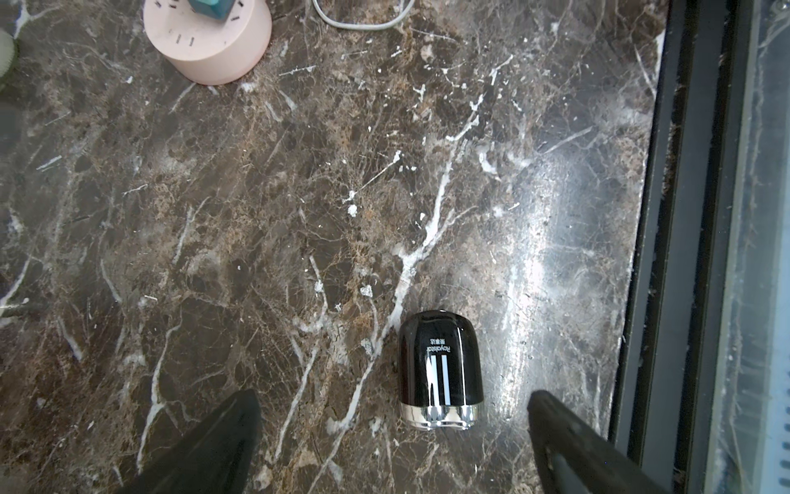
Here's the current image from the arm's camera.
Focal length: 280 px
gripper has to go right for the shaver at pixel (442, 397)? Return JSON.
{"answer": true}
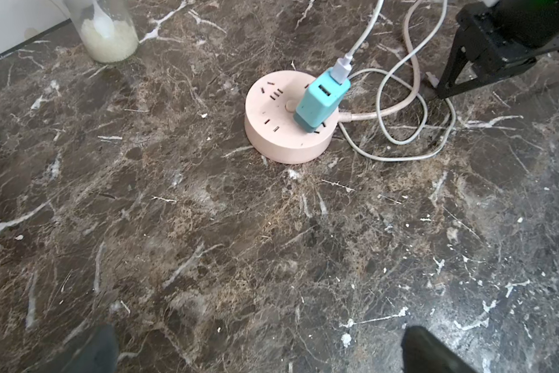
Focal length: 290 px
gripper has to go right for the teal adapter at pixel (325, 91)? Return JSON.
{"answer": true}
